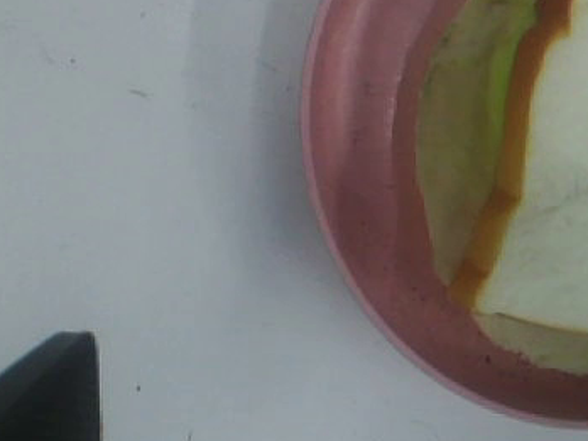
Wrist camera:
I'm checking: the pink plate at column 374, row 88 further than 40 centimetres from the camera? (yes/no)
no
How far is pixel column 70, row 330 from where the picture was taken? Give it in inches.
11.1
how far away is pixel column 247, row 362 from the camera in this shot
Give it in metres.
0.293
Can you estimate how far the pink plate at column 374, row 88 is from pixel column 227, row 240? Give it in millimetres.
73
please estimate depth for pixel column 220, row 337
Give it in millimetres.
291
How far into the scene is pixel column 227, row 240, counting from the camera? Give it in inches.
11.4
